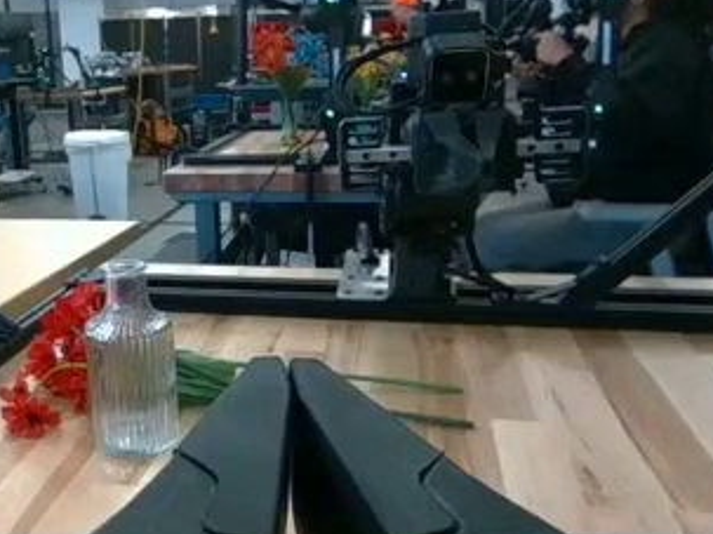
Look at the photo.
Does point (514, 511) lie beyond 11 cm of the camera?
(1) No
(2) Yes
(1)
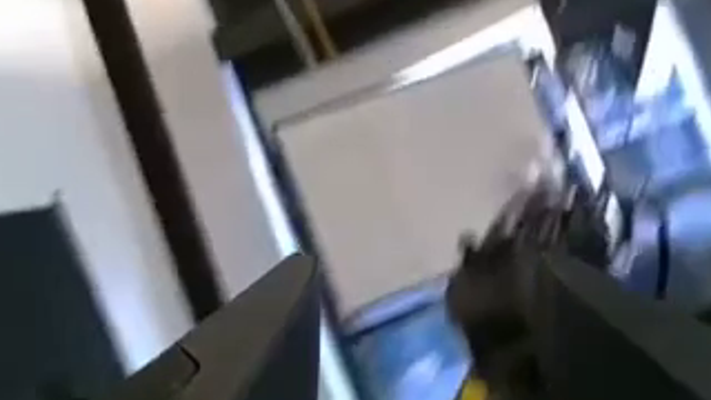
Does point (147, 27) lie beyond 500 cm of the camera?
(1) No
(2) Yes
(1)
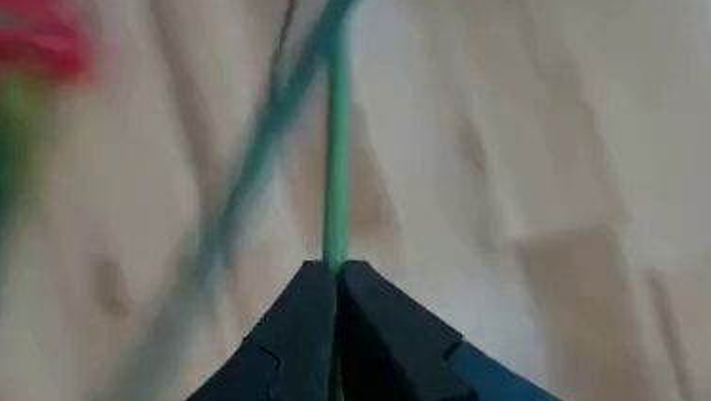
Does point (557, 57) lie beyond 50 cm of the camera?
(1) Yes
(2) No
(2)
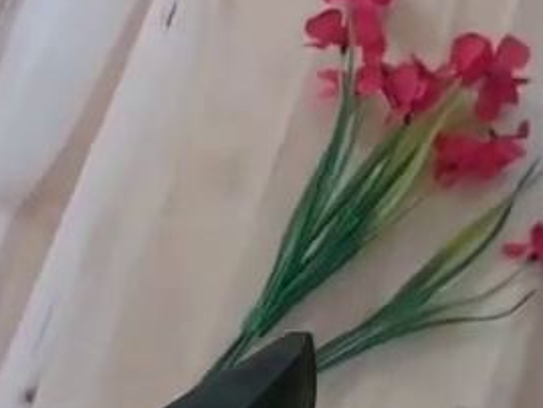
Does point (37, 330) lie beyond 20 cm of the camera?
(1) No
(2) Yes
(2)
